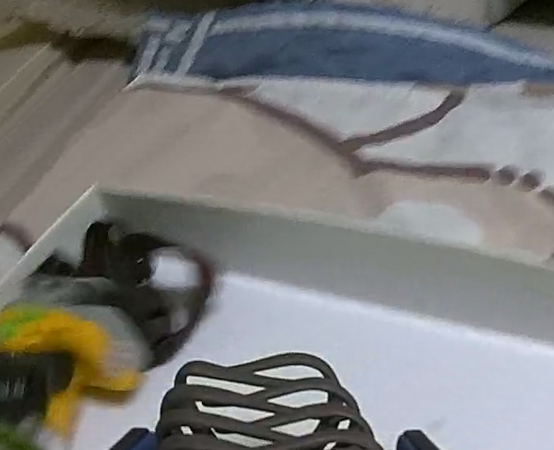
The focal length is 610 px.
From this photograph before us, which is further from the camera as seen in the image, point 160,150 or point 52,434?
point 160,150

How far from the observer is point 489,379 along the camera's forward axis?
25.7cm

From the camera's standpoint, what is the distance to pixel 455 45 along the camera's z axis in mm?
432

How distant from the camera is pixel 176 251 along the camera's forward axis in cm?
31.3

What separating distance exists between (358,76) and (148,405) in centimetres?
27.7

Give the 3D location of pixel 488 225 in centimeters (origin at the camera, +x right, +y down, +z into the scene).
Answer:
(11.4, -0.1, 32.0)

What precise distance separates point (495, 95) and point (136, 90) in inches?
10.62

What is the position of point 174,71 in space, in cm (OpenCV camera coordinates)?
(-8.6, -13.0, 50.4)

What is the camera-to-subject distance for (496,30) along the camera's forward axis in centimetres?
52.5

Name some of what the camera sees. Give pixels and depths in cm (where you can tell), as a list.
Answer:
- toy [77,344]
- cartoon-print sheet [515,179]: 33.6 cm

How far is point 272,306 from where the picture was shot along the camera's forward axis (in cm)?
31.3

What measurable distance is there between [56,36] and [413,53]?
15.86 inches

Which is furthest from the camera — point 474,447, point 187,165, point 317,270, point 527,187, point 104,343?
point 187,165

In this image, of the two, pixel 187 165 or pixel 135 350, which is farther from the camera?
pixel 187 165

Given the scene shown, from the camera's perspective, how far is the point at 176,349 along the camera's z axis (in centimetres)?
30.1

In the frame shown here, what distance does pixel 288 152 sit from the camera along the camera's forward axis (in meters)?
0.39

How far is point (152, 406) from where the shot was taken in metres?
0.28

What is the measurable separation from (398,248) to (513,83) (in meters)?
0.19
